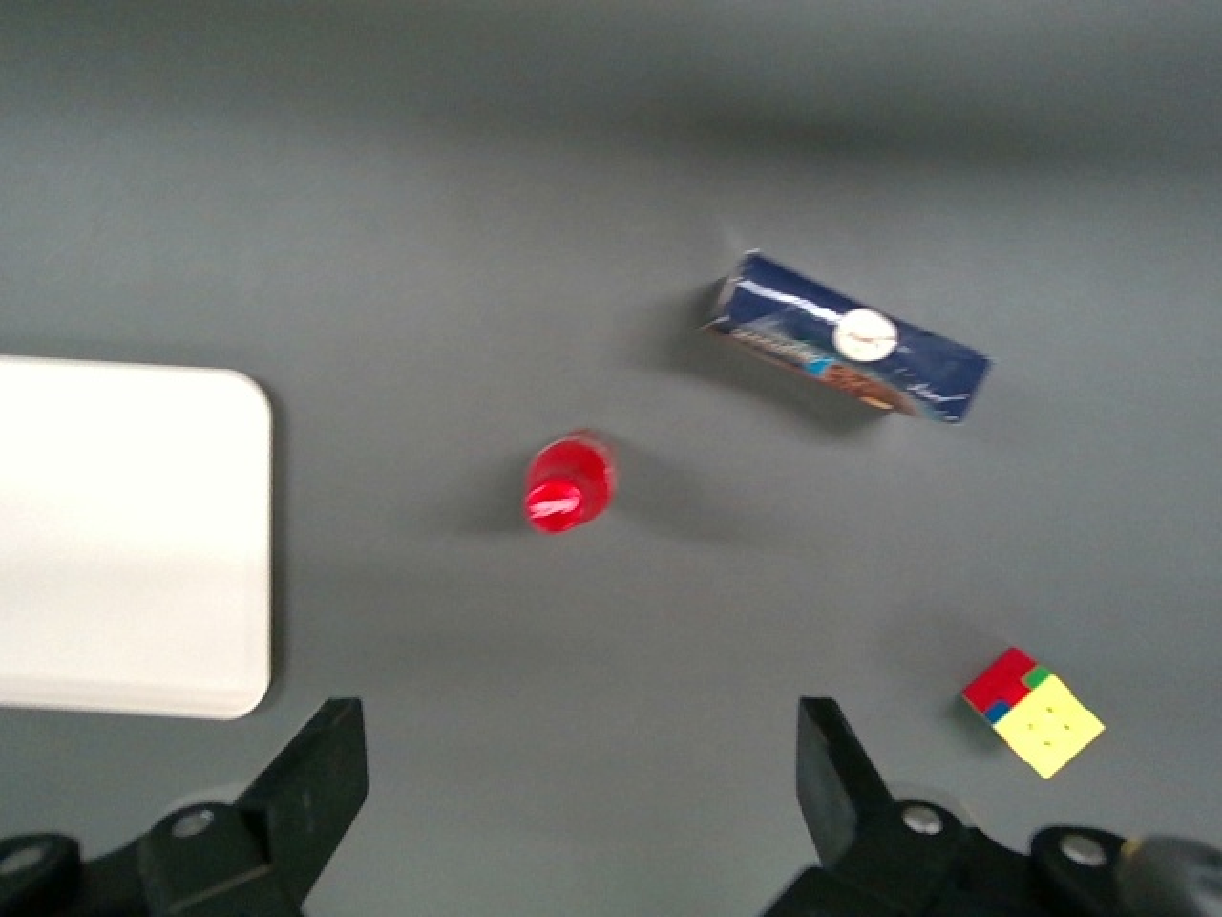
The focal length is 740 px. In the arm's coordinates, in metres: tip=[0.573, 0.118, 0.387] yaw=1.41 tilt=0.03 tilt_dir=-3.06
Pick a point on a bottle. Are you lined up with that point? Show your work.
Bottle: at (569, 476)
Where the gripper would land: (610, 499)
Error right in the picture: about -0.020 m
Error up in the picture: about 0.021 m
Picture right, in the arm's axes = (cos(yaw), sin(yaw)) = (cos(1.41), sin(1.41)) = (0.160, 0.987)
Picture up, in the arm's axes = (-sin(yaw), cos(yaw)) = (-0.987, 0.160)
Move = error right * picture right + error up * picture up = -0.020 * (0.160, 0.987) + 0.021 * (-0.987, 0.160) = (-0.024, -0.016) m
New position = tip + move = (0.573, 0.118) + (-0.024, -0.016) = (0.549, 0.102) m
Length of the move = sqrt((-0.024)^2 + (-0.016)^2) = 0.029 m
Lined up (within 0.02 m)? 0.029 >= 0.02, so no
